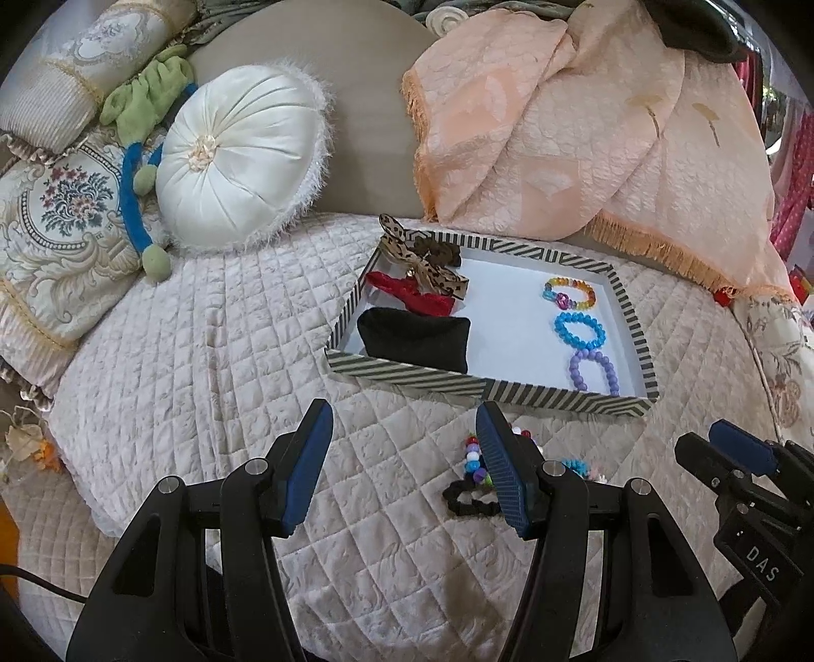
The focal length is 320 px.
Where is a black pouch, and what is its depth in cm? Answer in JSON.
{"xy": [394, 334], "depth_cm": 28.1}
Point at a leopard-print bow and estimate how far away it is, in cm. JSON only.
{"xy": [433, 276], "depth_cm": 36.5}
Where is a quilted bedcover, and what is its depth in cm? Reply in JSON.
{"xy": [204, 364], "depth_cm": 30.6}
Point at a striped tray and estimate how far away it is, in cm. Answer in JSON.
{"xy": [343, 361], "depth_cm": 28.4}
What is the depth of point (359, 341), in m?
0.327
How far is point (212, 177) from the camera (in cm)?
40.5
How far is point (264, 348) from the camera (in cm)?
33.0
